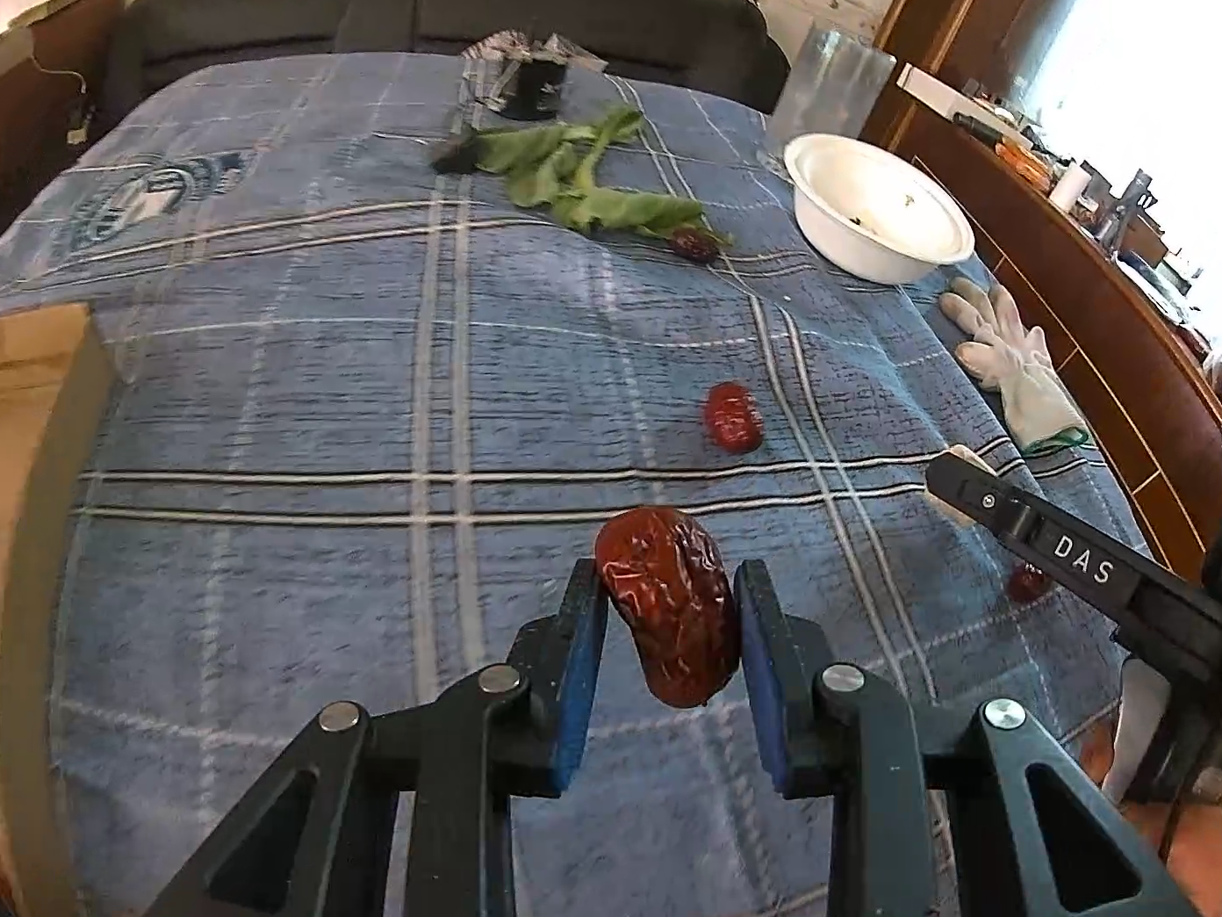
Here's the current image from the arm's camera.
In the real world, how wide is the red date at 661,566?
I'd estimate 2.3cm.
Who's farther from the camera here, the white bowl or the blue cloth?
The white bowl is farther.
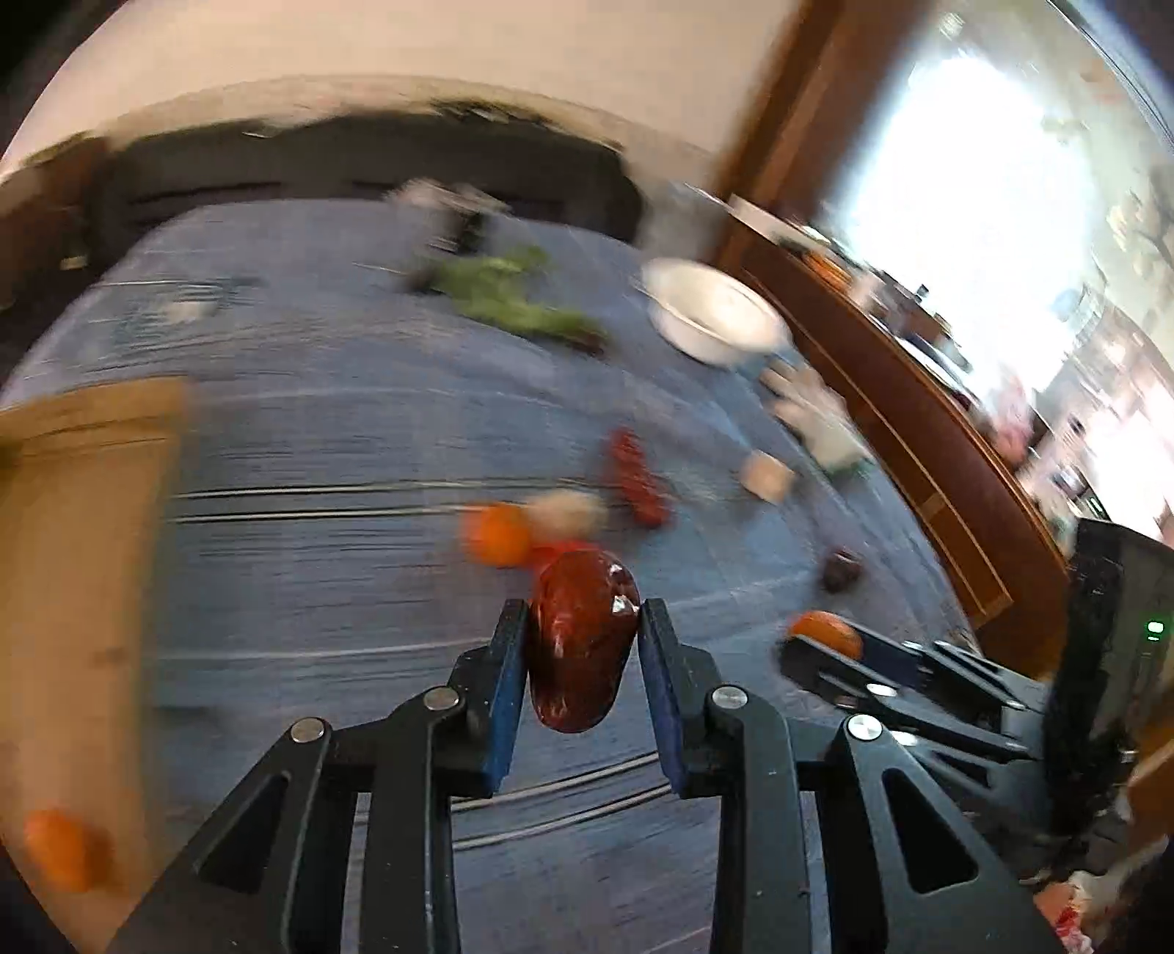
In the real world, how wide is the dark red long fruit at 585,607?
I'd estimate 2.6cm.
